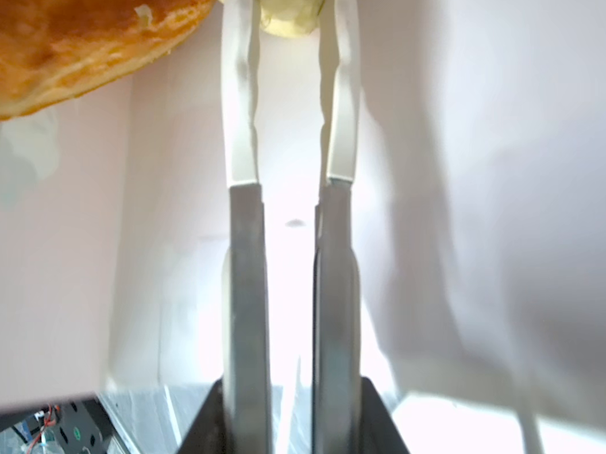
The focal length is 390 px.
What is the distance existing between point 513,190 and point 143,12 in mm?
135

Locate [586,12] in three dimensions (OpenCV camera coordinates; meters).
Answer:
(0.089, -0.064, 0.117)

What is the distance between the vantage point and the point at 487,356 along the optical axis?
0.16m

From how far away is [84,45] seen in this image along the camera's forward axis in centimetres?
10.1

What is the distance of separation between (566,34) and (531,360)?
106 millimetres

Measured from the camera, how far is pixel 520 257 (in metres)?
0.14

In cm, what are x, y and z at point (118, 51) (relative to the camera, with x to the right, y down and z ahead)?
(-5.6, -5.0, 10.9)

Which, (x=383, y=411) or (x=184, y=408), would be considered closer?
(x=383, y=411)

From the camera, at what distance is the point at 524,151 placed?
0.13m

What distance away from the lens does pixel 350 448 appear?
80mm

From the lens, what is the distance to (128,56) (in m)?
0.11

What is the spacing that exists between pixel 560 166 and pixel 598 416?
81 mm

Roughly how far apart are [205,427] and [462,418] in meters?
0.13

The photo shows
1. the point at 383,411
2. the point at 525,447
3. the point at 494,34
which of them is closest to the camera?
the point at 383,411

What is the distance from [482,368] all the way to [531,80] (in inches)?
4.02

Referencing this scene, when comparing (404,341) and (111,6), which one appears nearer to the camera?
(111,6)

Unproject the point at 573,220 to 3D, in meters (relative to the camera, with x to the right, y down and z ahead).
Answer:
(0.088, -0.003, 0.131)

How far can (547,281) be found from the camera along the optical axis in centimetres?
14.0

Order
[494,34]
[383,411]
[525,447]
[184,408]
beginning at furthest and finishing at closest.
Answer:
[184,408]
[525,447]
[494,34]
[383,411]

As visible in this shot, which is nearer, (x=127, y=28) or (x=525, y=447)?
(x=127, y=28)

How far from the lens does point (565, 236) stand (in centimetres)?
13.3

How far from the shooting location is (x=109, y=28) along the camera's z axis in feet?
0.34

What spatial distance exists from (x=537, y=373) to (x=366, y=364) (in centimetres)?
6.9
